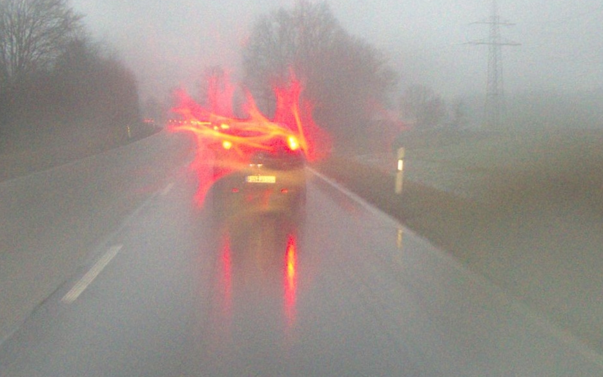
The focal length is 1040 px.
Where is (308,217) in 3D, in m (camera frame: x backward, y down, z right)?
(-17.54, 0.46, 0.12)

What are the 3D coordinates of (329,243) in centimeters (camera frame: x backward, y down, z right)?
(-1751, 87, 47)

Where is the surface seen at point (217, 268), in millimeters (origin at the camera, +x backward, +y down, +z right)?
(-17466, 1265, -1401)

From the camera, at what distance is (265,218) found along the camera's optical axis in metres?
17.5

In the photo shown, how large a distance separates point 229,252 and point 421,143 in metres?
5.33

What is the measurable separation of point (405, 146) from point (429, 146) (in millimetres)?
468

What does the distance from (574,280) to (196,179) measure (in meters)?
8.58

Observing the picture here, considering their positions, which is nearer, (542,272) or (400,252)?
(542,272)

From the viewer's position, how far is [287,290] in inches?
692

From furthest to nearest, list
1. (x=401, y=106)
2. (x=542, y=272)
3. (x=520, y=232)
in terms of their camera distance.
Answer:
(x=401, y=106) > (x=520, y=232) > (x=542, y=272)

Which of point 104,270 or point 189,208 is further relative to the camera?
point 189,208

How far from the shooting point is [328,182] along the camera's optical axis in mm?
17455

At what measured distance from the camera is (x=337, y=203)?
17576 millimetres

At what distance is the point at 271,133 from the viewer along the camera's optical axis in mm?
17625

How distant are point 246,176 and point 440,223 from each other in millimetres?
3566

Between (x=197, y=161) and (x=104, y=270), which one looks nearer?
(x=104, y=270)

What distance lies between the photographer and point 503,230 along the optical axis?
14.5m

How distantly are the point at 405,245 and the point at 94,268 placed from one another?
37.5 feet

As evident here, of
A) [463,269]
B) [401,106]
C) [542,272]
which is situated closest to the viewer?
[542,272]

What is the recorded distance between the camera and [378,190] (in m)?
21.0

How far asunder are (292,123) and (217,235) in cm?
220

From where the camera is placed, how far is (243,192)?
1750cm

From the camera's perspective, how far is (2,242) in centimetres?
1273
